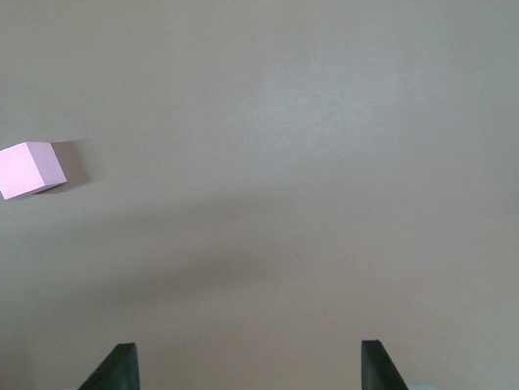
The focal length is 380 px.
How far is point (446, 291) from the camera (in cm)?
61.0
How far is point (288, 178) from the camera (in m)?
0.577
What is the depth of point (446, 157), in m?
0.580
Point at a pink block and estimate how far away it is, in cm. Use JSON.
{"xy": [24, 168], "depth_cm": 50.0}
